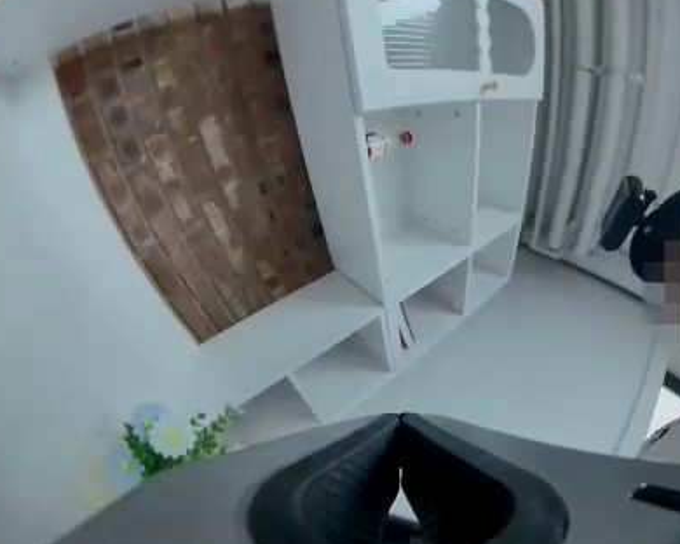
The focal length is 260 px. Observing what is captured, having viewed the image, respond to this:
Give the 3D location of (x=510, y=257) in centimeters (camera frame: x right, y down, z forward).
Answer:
(67.7, -6.7, 91.3)

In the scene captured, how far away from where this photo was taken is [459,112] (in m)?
0.531

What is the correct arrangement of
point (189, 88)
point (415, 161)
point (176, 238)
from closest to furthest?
1. point (189, 88)
2. point (176, 238)
3. point (415, 161)

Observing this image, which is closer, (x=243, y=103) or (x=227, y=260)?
(x=243, y=103)

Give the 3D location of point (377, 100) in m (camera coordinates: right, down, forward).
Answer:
(0.048, -0.264, 0.362)

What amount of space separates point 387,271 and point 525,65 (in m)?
0.693

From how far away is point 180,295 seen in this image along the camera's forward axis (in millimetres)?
665

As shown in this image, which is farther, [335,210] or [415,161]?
[415,161]

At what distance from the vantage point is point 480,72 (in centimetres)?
42.4

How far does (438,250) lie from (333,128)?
18.06 inches

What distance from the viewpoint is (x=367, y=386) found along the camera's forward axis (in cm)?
75.3

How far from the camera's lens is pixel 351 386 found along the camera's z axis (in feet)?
2.507

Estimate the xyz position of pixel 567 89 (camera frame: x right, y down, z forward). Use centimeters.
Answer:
(111.3, -98.8, 88.7)

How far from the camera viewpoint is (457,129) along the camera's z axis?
56.1 centimetres

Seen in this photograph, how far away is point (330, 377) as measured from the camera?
806mm

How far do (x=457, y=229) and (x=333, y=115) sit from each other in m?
0.482

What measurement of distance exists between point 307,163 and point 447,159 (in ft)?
1.183

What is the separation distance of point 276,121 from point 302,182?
0.563 ft

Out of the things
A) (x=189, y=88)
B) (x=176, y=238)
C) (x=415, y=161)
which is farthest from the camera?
(x=415, y=161)

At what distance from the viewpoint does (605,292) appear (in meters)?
1.097

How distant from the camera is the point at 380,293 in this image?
0.593 m

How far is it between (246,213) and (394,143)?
45.4 centimetres
